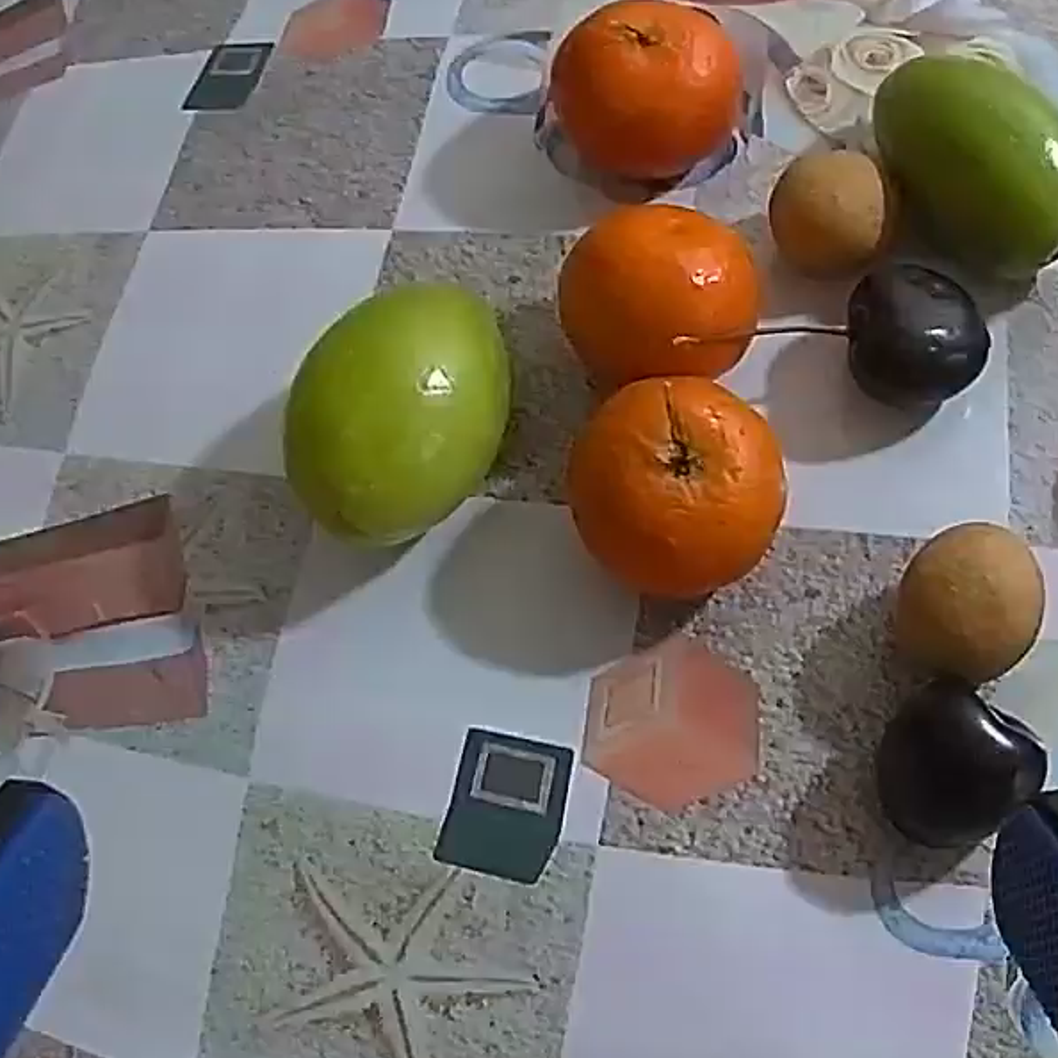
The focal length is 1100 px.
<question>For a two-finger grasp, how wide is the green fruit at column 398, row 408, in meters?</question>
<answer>around 0.038 m</answer>
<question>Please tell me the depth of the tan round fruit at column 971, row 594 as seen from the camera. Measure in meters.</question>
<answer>around 0.160 m</answer>
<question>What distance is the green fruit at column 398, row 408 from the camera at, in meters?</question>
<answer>around 0.179 m</answer>
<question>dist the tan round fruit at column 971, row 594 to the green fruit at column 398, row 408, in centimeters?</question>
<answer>around 9.7 cm</answer>
